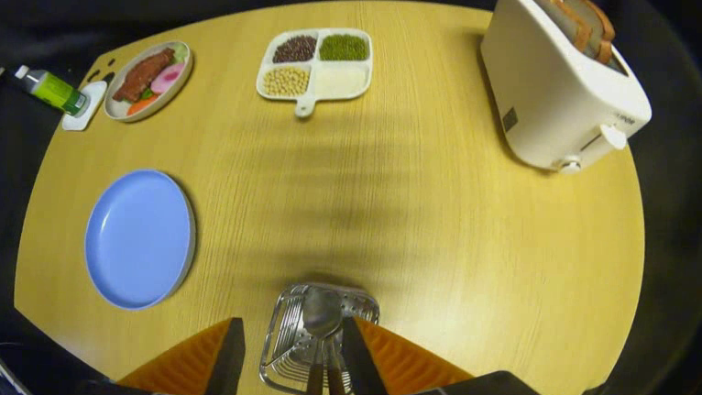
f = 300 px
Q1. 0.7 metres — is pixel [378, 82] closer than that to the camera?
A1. yep

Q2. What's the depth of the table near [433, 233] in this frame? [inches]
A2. 11.5 inches

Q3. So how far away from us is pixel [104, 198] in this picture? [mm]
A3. 330 millimetres

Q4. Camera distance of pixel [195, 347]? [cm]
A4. 9.5 centimetres

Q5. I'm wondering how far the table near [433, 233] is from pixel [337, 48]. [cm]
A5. 31.4 centimetres

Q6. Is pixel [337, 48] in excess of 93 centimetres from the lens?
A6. nope

